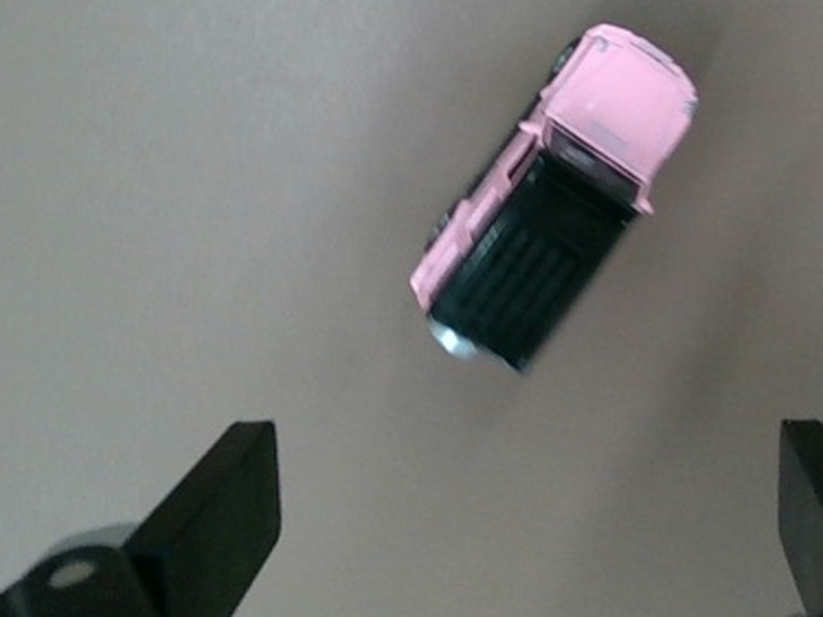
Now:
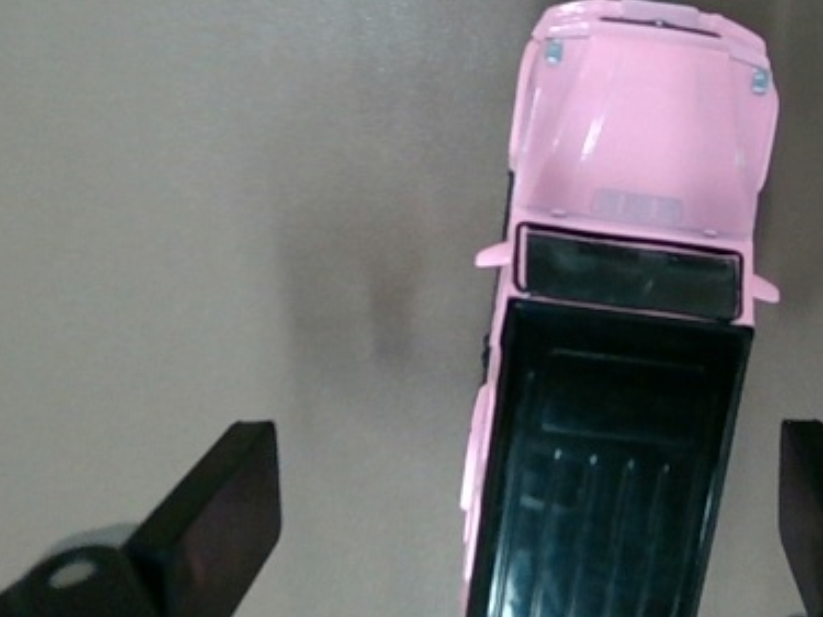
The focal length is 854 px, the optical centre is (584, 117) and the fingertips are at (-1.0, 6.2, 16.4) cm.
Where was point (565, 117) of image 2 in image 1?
[592, 80]
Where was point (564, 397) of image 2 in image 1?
[541, 201]
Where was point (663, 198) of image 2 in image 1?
[619, 139]
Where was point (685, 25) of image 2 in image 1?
[665, 64]
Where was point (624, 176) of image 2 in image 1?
[606, 121]
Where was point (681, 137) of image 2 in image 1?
[639, 115]
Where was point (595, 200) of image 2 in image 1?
[589, 125]
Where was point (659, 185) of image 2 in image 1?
[620, 133]
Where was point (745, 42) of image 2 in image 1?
[687, 86]
